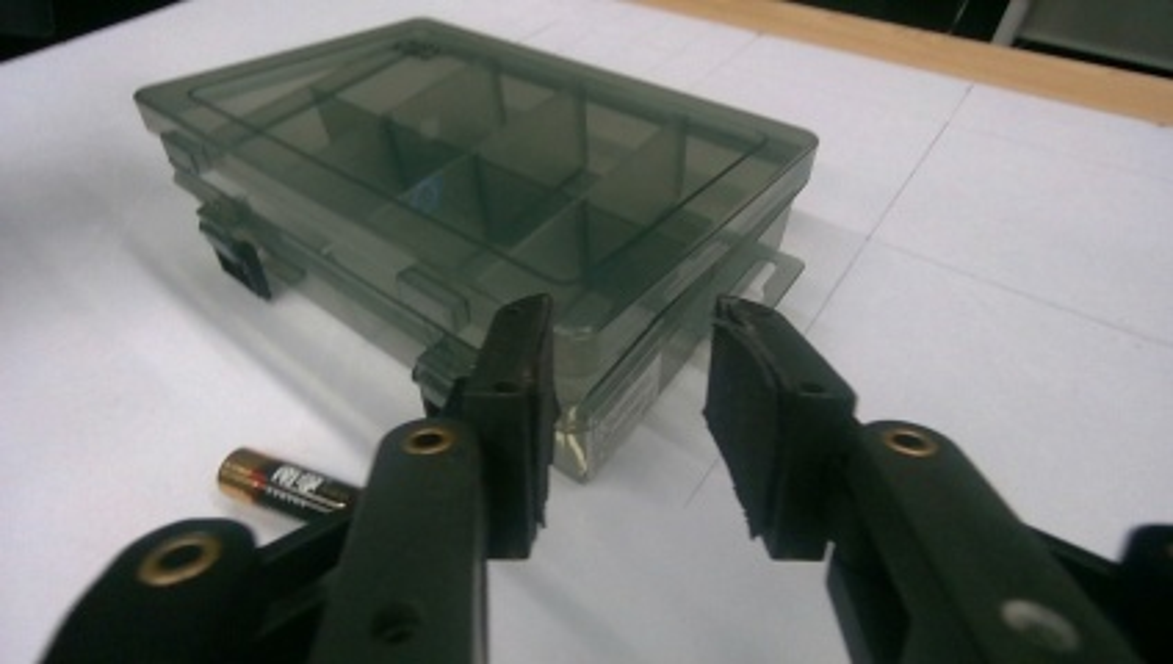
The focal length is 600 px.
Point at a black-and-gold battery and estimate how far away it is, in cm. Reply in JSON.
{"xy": [261, 480], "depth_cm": 16.3}
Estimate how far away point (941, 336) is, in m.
0.202
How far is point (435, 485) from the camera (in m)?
0.065
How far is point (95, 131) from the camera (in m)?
0.315
